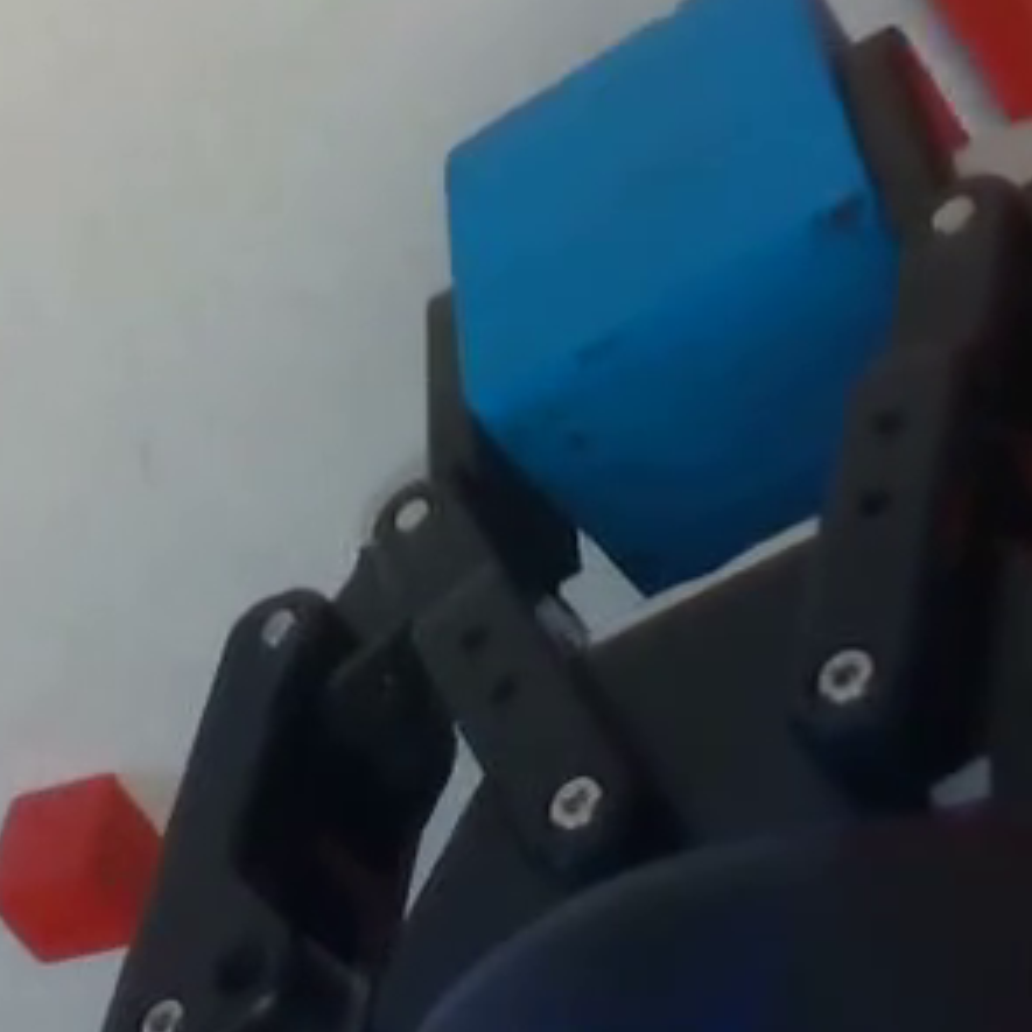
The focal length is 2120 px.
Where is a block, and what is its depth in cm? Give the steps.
Pixel: (71, 858)
Edge pixels: (50, 787), (92, 953)
Size in the image = √((92 − 50)² + (953 − 787)²) = 171 px
Real size ≈ 4.0 cm
Depth = focal length × real size / size in the image = 2120 × 4.0 / 171 = 49.6 cm
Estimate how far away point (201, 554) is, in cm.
45.4
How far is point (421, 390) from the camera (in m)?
0.419
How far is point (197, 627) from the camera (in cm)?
46.9
